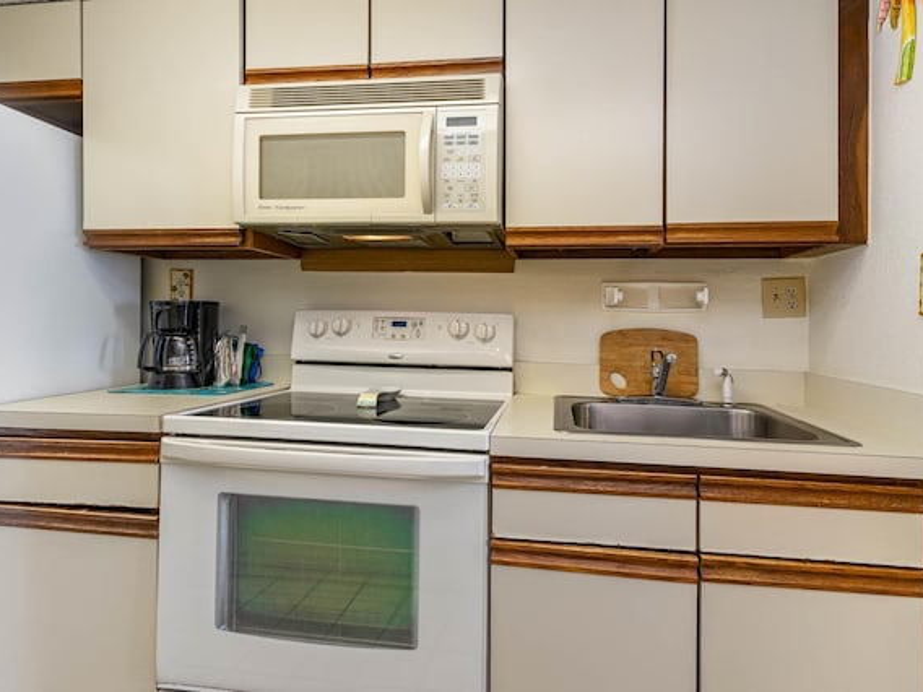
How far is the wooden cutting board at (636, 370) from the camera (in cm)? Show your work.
Edge pixels: (598, 362), (699, 362)
Actual size ≈ 31.9 cm
Size in the image = 699 - 598 = 101 px
Focal length ≈ 510 px
Distance = focal length × actual size / size in the image = 510 × 31.9 / 101 = 161.1 cm
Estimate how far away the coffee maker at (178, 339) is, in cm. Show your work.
Edge pixels: (178, 300), (178, 389)
Actual size ≈ 28.3 cm
Size in the image = 389 - 300 = 89 px
Distance = focal length × actual size / size in the image = 510 × 28.3 / 89 = 162.2 cm
